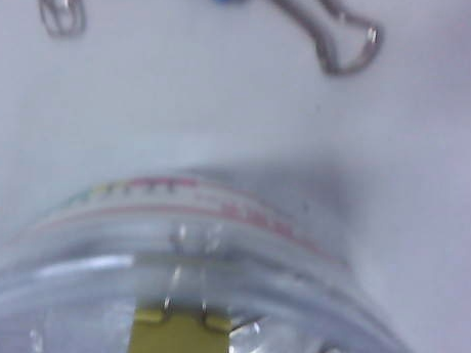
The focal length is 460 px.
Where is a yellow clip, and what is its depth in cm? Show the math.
Pixel: (184, 345)
Opposite edges: (132, 338), (227, 348)
Apparent size = √((227 - 132)² + (348 - 338)²) = 96 px
Physical size ≈ 2.4 cm
Depth = focal length · physical size / apparent size = 460 · 2.4 / 96 = 11.5 cm
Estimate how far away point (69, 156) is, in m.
0.115
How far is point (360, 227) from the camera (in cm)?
12.0
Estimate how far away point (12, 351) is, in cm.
13.0
